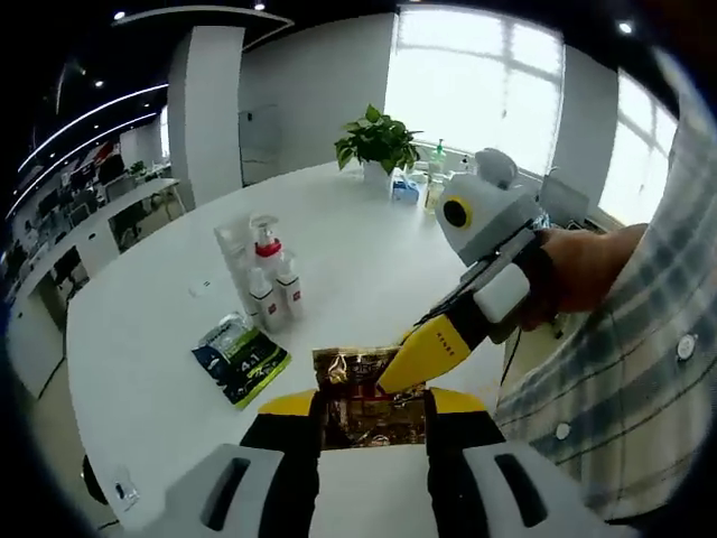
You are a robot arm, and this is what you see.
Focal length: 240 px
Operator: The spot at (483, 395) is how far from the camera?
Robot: Approx. 29.5 cm.
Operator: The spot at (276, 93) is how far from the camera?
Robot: Approx. 215.2 cm.
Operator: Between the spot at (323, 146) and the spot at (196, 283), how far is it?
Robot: Approx. 257.9 cm.
